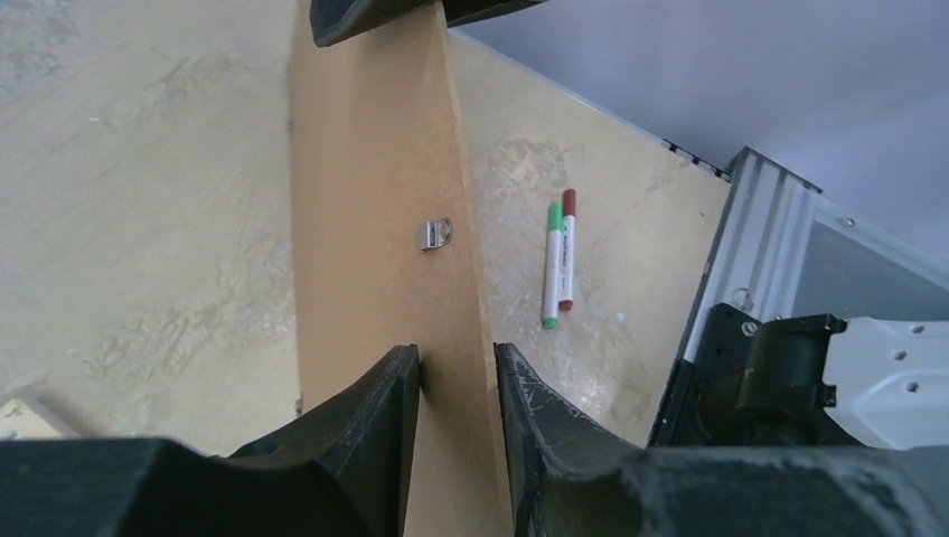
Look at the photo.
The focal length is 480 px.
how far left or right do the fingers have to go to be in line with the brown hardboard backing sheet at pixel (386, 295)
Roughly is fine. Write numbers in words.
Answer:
three centimetres left
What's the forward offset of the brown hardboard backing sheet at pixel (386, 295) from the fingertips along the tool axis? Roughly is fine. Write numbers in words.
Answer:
three centimetres
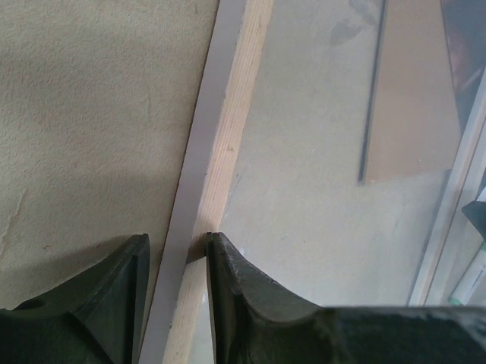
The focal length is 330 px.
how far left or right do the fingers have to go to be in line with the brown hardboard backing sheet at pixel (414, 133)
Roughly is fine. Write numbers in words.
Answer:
twenty centimetres right
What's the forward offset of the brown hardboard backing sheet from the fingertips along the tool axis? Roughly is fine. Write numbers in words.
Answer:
fourteen centimetres
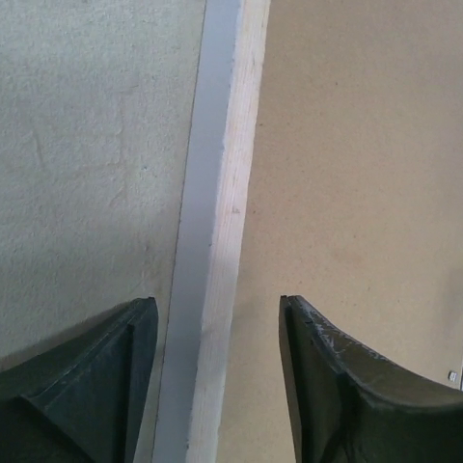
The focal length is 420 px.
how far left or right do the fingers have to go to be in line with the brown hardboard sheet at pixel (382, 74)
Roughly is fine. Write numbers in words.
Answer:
nine centimetres right
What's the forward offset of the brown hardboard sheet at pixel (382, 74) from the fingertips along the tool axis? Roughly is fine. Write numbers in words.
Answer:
sixteen centimetres
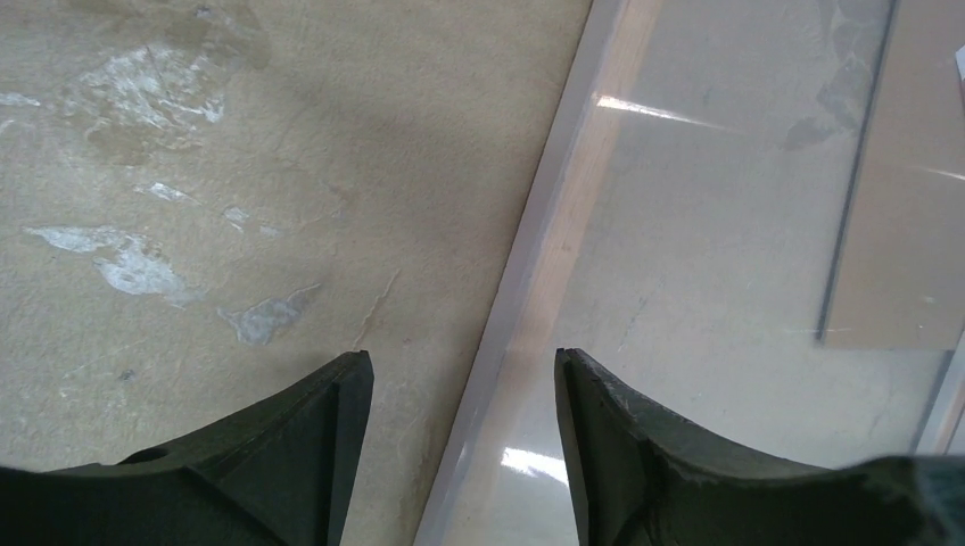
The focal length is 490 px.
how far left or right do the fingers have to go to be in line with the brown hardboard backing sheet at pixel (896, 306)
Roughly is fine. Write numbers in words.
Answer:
twenty-four centimetres right
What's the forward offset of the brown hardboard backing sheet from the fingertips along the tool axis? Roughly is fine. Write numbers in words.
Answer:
nine centimetres
